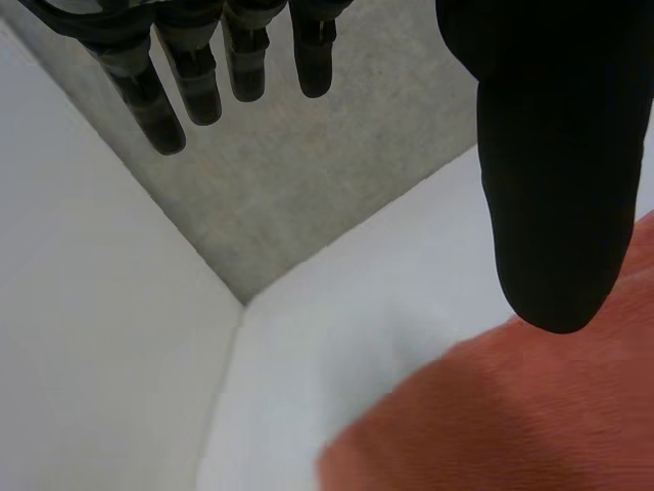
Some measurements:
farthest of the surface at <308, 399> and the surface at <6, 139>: The surface at <6, 139>
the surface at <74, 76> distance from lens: 59.0 cm
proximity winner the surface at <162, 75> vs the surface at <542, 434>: The surface at <542, 434>
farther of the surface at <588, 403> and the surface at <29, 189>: The surface at <29, 189>
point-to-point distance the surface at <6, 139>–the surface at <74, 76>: 22.1 cm
